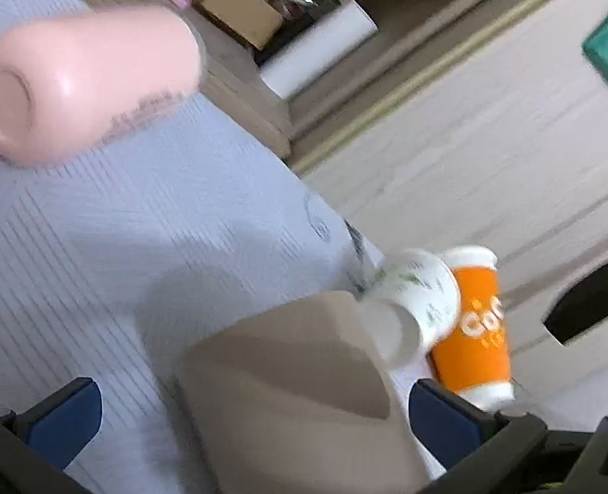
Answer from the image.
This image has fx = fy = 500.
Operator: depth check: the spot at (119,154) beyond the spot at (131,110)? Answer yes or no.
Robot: yes
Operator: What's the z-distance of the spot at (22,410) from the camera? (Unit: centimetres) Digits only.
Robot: 13.1
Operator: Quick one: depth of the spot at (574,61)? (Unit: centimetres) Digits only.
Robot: 55.2
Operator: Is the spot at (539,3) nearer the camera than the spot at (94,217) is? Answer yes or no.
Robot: no
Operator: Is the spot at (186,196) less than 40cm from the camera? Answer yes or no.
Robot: yes
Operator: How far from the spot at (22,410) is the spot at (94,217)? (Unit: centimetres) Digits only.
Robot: 9.3
